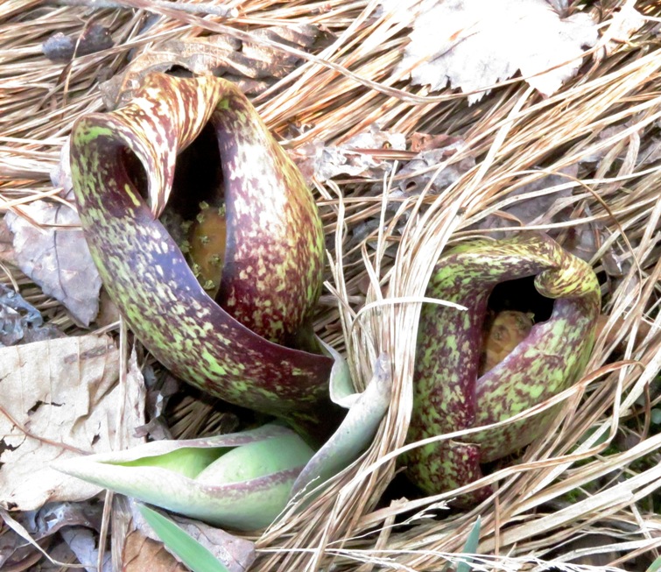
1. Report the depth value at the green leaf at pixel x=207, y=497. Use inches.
11.1 in
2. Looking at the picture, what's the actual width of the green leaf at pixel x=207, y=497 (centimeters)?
2.4 cm
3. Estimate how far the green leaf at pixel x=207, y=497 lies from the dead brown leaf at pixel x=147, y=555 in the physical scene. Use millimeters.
36 mm
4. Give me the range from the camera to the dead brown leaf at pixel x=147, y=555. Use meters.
0.302 m
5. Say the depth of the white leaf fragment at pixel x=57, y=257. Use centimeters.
34.8 cm
